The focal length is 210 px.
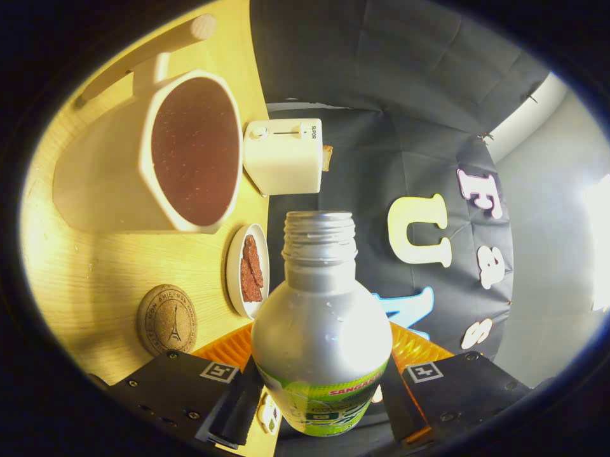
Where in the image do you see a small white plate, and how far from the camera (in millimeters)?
[236, 263], 274 millimeters

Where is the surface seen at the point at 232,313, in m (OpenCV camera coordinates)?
(-0.115, 0.148, 0.284)

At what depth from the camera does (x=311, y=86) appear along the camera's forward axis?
70.6cm

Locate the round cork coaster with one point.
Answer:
[166,319]

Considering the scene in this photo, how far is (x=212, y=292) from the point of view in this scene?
0.792 ft

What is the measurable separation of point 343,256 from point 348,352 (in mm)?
44

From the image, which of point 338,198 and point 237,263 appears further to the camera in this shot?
point 338,198

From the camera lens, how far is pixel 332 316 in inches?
2.77

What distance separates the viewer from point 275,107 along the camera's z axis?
0.834m

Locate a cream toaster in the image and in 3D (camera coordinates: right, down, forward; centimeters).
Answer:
(283, 155), at (-3.9, -14.6, 34.4)

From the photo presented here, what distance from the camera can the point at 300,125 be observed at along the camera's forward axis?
1.131ft

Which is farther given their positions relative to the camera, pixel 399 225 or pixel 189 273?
pixel 399 225

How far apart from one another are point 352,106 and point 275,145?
2.478ft

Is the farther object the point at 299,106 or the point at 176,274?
the point at 299,106

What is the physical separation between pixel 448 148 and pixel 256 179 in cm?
104.8

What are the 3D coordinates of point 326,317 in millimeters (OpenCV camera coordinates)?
(8, 38, 70)

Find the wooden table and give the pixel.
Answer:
[83,278]

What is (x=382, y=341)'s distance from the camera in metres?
0.072

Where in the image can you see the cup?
(156, 152)

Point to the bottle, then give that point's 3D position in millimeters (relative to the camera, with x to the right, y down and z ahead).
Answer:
[321,330], at (5, 43, 67)

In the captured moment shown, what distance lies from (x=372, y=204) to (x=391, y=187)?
127 millimetres

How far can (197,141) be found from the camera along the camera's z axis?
0.316ft

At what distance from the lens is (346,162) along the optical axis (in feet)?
2.544
